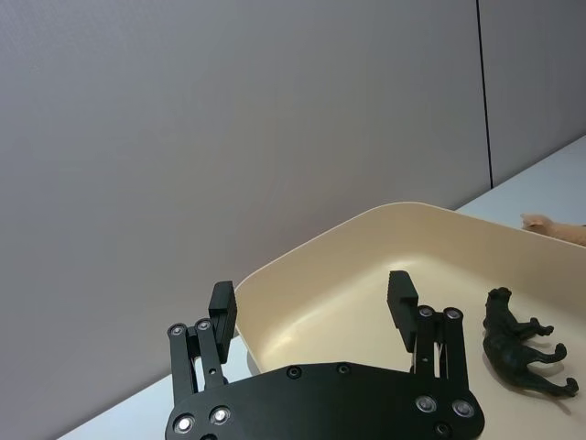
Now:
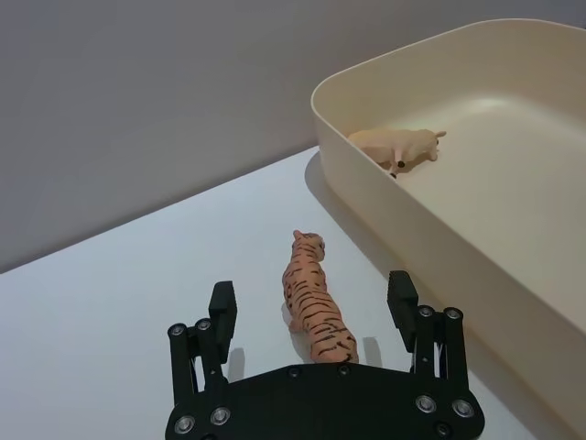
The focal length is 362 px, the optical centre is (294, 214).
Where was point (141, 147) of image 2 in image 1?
[101, 355]
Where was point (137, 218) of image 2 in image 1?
[102, 415]
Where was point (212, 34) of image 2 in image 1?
[150, 265]
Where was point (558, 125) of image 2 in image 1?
[458, 279]
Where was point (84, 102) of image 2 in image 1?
[54, 332]
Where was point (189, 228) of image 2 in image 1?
[140, 422]
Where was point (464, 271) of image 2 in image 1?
out of view
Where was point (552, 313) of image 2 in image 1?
out of view
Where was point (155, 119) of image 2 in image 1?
[111, 333]
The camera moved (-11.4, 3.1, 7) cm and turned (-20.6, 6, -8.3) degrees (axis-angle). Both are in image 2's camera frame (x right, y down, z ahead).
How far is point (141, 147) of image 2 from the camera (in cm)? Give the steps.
In image 1: (101, 355)
Lens distortion: small
Corrected for the turn = (101, 355) rotated by (20.6, -6, 8.3) degrees = (53, 191)
Shift in x = 53 - 141 = -88 px
Pixels from centre = 53 - 294 = -241 px
Depth = (focal length * move right - pixels from centre * move ahead) / shift = (362 * (-11.4) - (-241) * 7) / (-88) = (-4126.8 - (-1687)) / (-88) = -2439.8 / (-88) = 27.7 cm
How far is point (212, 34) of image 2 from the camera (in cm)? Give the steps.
In image 1: (150, 265)
Lens distortion: small
Corrected for the turn = (150, 265) rotated by (20.6, -6, 8.3) degrees = (103, 106)
Shift in x = 103 - 212 = -109 px
Pixels from centre = 103 - 294 = -191 px
Depth = (focal length * move right - pixels from centre * move ahead) / shift = (362 * (-11.4) - (-191) * 7) / (-109) = (-4126.8 - (-1337)) / (-109) = -2789.8 / (-109) = 25.6 cm
